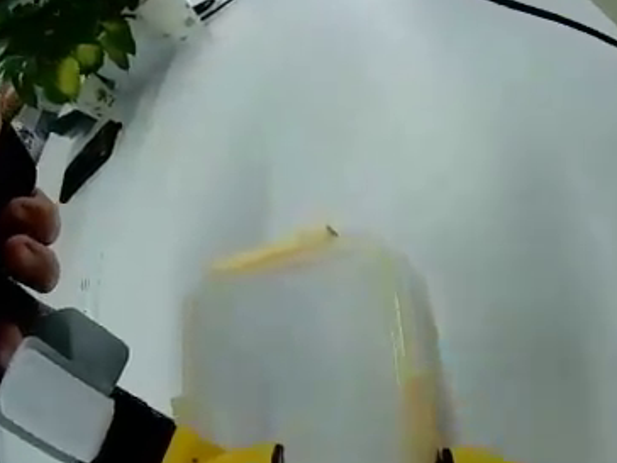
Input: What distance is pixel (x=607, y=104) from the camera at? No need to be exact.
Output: 17 cm.
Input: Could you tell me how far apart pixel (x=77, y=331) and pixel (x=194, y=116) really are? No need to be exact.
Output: 33 cm.
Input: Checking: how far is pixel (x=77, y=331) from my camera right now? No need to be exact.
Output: 9 cm.
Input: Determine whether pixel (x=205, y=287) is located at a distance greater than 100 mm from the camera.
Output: Yes.
